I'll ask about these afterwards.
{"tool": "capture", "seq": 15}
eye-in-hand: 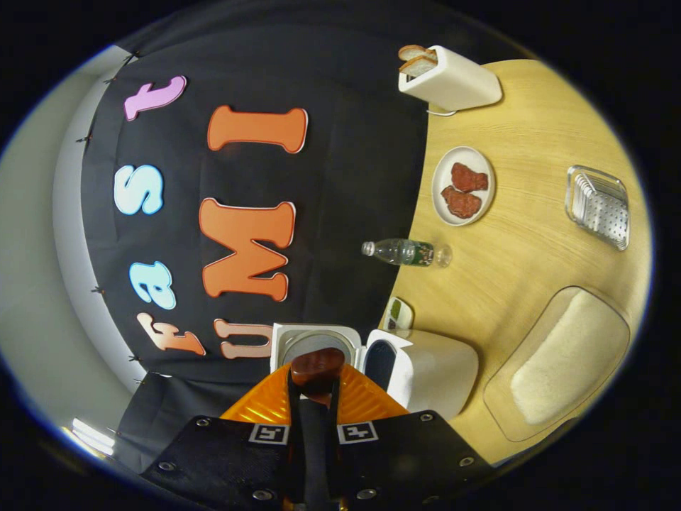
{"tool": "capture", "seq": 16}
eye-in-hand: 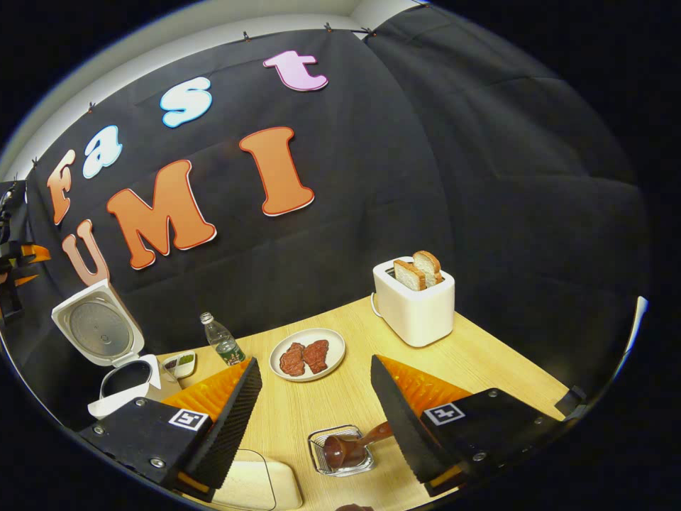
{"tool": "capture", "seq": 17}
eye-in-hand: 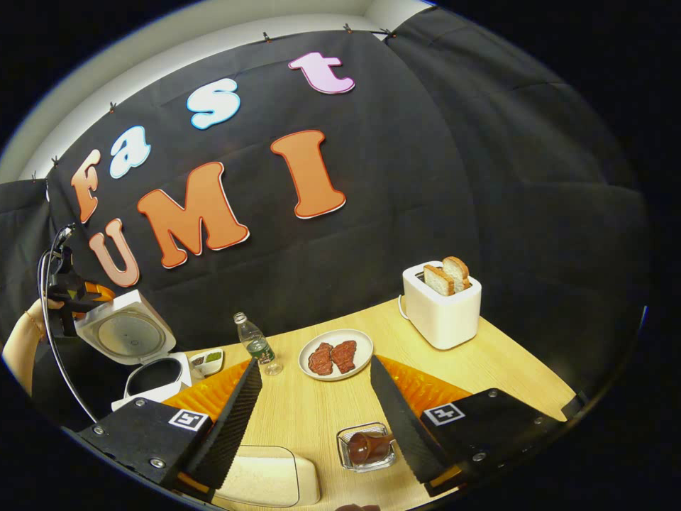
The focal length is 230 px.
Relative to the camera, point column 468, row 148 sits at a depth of 66 centimeters.
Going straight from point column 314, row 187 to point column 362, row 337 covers 54 centimeters.
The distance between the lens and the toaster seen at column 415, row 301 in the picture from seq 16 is 41 centimeters.
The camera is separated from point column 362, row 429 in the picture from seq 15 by 6 centimeters.
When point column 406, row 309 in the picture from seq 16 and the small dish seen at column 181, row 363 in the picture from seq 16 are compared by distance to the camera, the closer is point column 406, row 309 in the picture from seq 16.
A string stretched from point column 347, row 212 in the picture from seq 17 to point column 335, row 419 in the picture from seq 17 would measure 67 centimeters.
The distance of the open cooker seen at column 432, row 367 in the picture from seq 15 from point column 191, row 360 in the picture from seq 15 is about 112 centimeters.
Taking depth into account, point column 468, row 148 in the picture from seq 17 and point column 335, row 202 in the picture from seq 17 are 57 centimeters apart.
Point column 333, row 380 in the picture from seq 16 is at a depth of 42 centimeters.
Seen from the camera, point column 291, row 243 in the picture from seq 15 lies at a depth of 74 centimeters.
